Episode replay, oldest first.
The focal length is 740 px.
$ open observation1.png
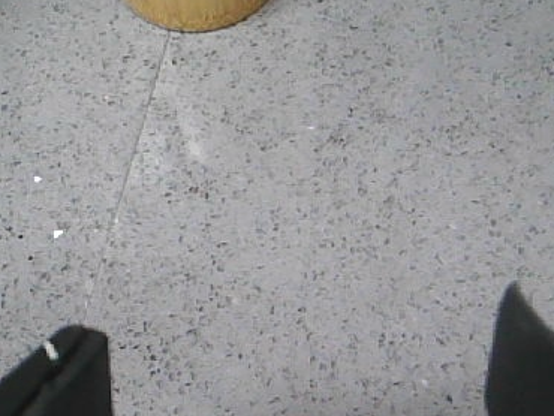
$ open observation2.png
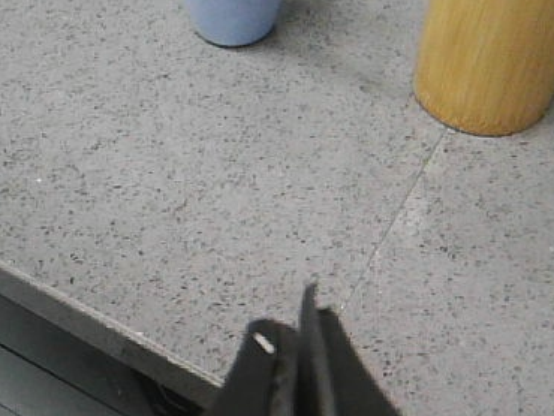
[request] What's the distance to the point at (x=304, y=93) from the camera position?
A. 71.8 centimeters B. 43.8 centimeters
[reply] B
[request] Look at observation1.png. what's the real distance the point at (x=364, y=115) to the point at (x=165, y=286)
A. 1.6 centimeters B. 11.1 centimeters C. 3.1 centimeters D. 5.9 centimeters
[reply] B
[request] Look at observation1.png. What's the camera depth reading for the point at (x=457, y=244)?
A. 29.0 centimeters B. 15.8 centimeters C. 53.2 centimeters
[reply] A
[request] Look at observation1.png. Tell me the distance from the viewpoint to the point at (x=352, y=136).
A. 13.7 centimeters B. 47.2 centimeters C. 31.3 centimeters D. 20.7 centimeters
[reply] C
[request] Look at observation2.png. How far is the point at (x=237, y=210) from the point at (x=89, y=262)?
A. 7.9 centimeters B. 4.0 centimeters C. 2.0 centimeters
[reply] A
